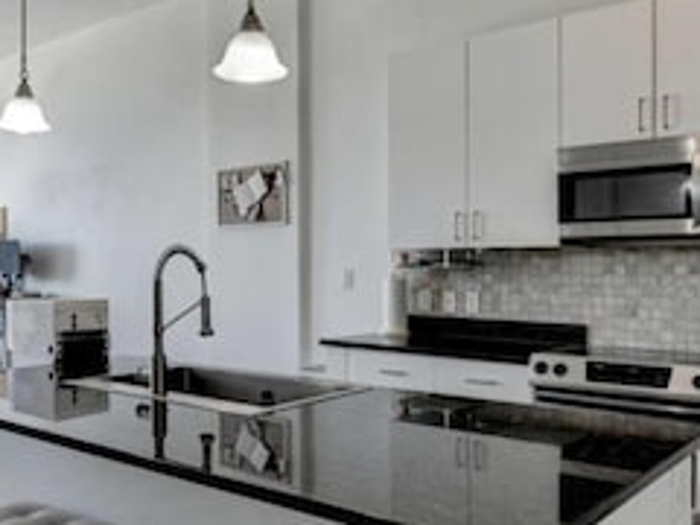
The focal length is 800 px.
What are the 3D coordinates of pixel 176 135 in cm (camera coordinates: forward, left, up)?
(564, 128, 91)

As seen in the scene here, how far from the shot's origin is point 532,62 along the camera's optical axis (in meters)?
3.80

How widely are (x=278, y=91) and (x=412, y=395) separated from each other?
3.03 m

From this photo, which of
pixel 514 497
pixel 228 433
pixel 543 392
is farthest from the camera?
pixel 543 392

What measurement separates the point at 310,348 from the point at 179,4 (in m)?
2.68

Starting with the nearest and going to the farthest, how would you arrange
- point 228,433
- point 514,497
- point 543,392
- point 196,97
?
point 514,497
point 228,433
point 543,392
point 196,97

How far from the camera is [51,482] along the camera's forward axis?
2308 mm

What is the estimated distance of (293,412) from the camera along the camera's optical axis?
2.06 m

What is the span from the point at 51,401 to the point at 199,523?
58 centimetres

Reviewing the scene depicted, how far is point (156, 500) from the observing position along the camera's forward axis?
2.03m

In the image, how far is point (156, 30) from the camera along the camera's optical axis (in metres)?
5.76

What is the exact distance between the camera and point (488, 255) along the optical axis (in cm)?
430

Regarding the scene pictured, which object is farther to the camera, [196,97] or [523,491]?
[196,97]

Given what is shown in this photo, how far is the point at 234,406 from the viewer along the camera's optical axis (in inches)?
84.9

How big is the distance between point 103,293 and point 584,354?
3880 mm

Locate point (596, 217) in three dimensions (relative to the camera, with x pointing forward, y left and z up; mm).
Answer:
(3642, -990, 188)

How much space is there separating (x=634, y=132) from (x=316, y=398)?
1986 millimetres

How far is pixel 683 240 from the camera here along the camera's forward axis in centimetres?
352

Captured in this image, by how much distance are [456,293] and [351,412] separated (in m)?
2.38

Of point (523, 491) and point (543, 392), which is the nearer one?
point (523, 491)

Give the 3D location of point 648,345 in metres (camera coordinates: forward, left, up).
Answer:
(3.87, -1.27, -0.37)

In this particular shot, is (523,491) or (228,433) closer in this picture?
(523,491)

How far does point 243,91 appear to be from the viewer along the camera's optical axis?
16.7 feet
